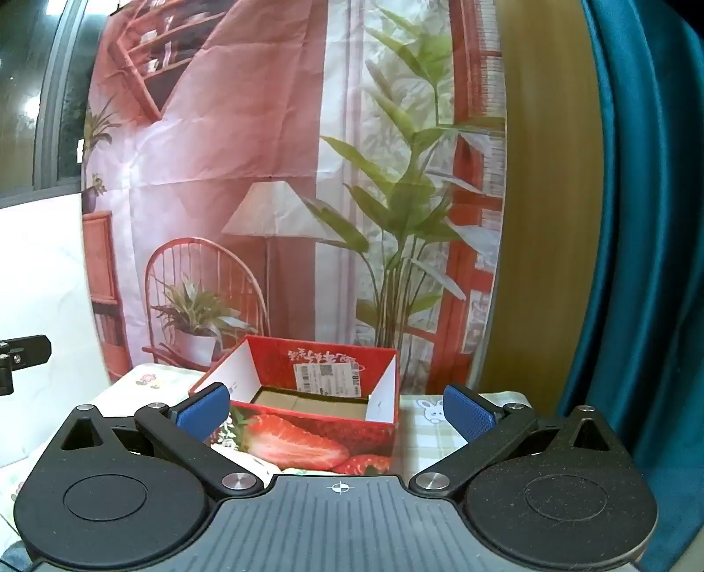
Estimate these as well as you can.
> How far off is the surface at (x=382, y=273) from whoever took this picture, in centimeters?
approximately 71.1 cm
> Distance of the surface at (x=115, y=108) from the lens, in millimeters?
approximately 694 mm
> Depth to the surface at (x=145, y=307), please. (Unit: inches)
approximately 34.2 in
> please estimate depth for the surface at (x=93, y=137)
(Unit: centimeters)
approximately 74.4 cm
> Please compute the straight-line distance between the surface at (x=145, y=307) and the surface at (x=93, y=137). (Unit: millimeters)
approximately 608 mm
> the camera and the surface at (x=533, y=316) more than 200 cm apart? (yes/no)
no
